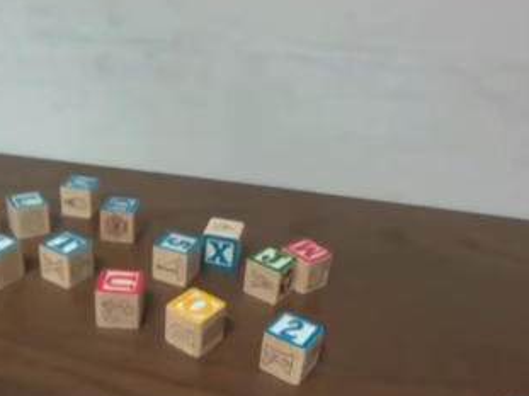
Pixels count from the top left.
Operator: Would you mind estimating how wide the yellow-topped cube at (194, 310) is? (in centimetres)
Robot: 4.3
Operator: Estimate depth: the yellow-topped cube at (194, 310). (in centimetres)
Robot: 36.3
